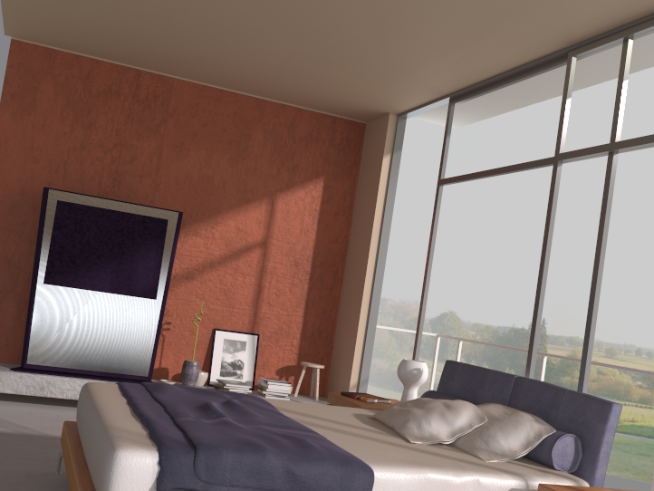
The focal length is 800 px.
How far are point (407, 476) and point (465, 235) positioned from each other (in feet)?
70.8

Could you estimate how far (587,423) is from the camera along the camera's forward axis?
156 inches

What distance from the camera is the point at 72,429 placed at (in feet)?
14.6

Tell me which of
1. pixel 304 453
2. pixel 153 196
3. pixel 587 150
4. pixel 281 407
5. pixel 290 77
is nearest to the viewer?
pixel 304 453

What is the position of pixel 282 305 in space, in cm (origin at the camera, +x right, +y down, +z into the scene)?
(-45, 61, 807)

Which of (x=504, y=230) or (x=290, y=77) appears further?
(x=504, y=230)

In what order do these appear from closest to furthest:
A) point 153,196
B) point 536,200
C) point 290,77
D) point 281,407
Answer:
point 281,407
point 290,77
point 153,196
point 536,200

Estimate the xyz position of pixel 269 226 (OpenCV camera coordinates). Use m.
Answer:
(-0.58, -0.18, 8.05)

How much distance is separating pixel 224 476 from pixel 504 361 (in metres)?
21.6

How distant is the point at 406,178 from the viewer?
25.4 m

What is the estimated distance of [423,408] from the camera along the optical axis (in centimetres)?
441

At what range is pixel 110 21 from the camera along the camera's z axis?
6375mm

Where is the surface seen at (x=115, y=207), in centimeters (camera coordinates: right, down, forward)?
(-187, -33, 715)

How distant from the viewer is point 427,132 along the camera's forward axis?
25.3 metres

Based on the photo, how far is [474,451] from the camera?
396cm

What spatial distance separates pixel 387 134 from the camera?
788cm

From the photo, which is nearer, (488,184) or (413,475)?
(413,475)

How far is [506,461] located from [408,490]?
0.72 m

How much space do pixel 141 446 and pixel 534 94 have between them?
15.5 ft

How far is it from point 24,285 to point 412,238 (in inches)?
734

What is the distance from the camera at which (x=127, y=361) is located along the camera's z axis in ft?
23.2

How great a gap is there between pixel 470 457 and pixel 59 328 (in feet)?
13.9
